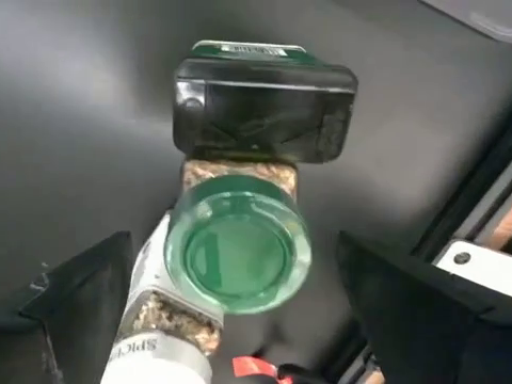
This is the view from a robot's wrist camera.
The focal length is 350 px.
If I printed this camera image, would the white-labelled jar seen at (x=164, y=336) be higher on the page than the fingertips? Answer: no
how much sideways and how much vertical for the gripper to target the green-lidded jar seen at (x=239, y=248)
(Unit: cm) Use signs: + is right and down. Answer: [-0.2, -0.4]
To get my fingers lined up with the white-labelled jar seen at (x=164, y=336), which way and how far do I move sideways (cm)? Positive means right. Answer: -2.9
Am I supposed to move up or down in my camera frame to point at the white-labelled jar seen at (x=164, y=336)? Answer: down
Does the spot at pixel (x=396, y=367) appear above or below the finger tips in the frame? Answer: below
